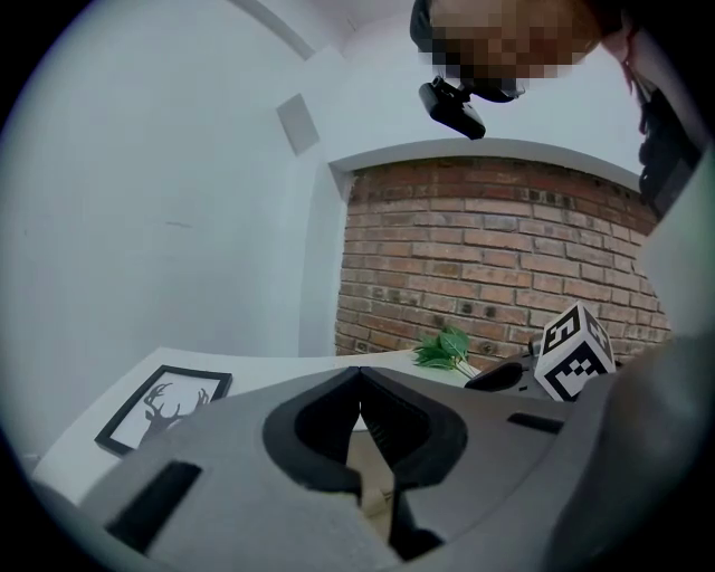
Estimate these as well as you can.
Going by depth from the camera, is the point at (370,321) the nearer one relative to the point at (225,356)? (yes/no) no
The point at (219,258) closer than 1000 mm to the lens? (yes/no) yes
which one closer to camera, the point at (382,316) or the point at (450,373)? point at (450,373)
